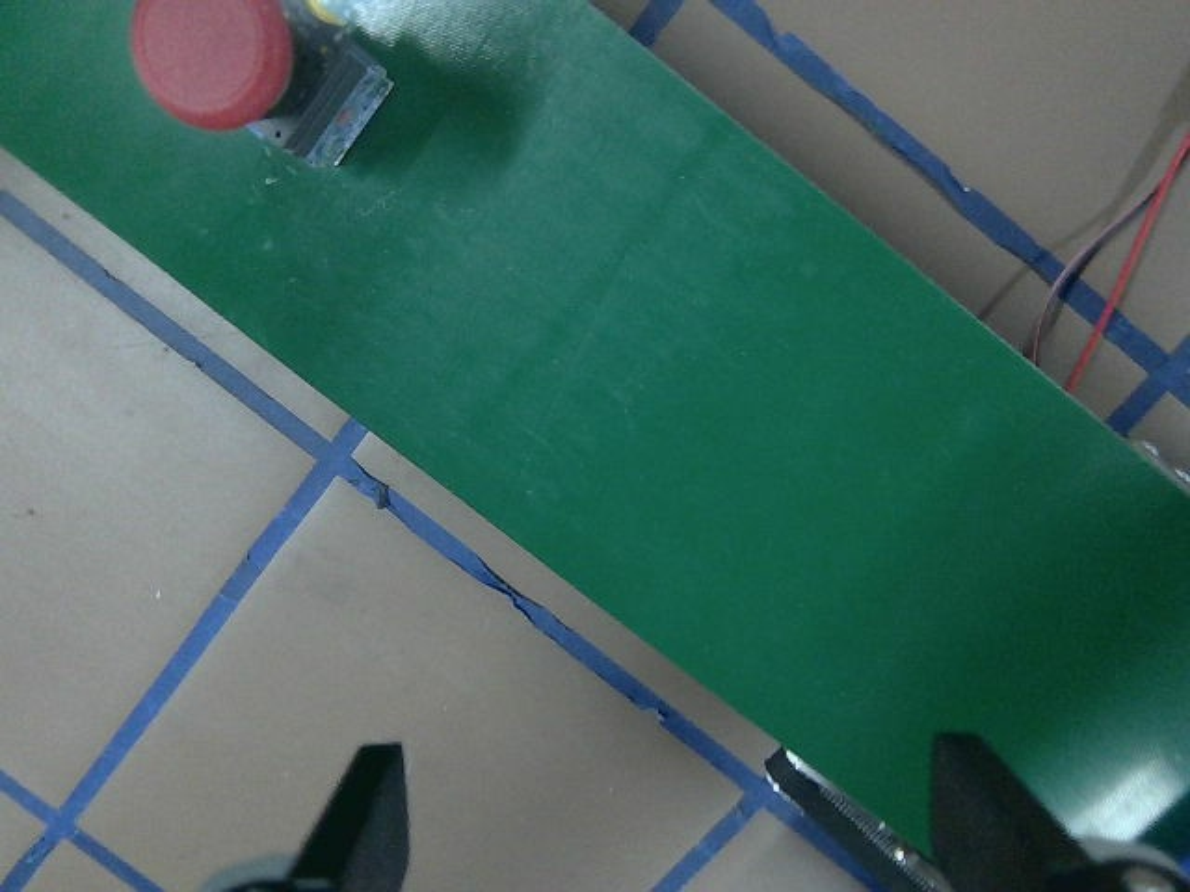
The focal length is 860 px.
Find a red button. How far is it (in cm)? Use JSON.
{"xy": [212, 60], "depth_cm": 20.6}
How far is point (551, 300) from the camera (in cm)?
27.4
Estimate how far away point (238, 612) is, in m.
0.387
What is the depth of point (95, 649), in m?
0.398
